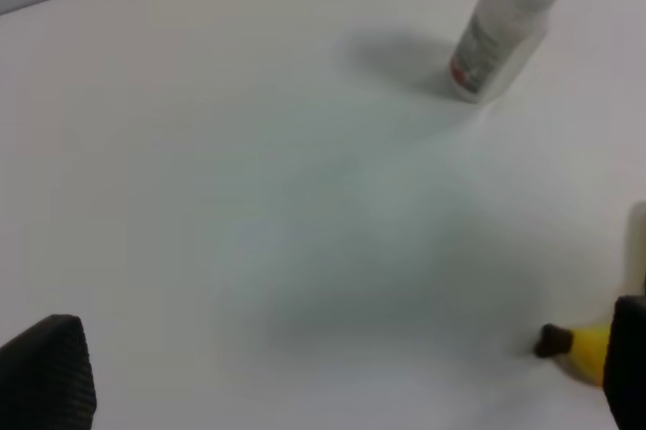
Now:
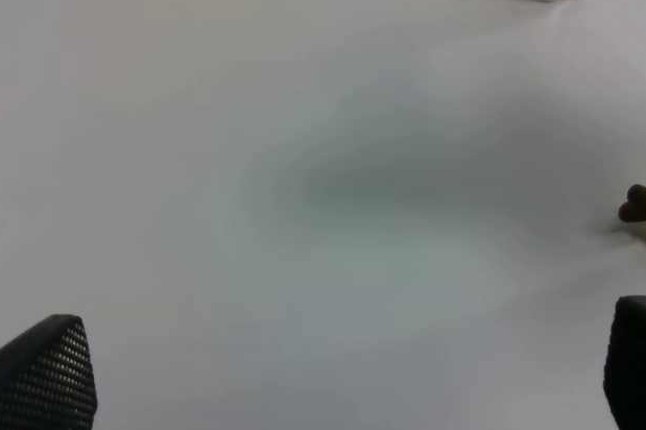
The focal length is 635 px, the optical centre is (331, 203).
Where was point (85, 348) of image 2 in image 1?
on the gripper
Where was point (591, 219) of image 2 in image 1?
[510, 344]
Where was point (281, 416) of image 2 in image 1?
out of view
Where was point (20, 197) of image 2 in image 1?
hidden
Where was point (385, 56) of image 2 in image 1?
[329, 179]
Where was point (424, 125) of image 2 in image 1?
[368, 257]
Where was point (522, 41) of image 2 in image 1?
[452, 151]
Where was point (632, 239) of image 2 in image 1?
[543, 361]
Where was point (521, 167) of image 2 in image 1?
[453, 295]
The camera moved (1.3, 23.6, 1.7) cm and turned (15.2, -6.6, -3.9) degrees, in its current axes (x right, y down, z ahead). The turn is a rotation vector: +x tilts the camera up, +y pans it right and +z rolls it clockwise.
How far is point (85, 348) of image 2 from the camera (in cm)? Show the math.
Match in image 1: it moves with the camera, so can't triangulate
Depth by eye ≈ 11.7 cm
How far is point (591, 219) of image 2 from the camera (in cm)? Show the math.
Match in image 1: (510, 344)
Lens distortion: small
With the camera's turn undone = (510, 344) rotated by (-15.2, 6.6, 3.9) degrees = (599, 565)
Shift in y = 565 - 219 = 346 px
Pixels from centre = 565 - 203 = 362 px
Depth = (focal length · move down - pixels from centre · move ahead) / shift = (635 · 23.6 - 362 · 1.7) / 346 = (14986 - 615.4) / 346 = 14370.6 / 346 = 41.5 cm
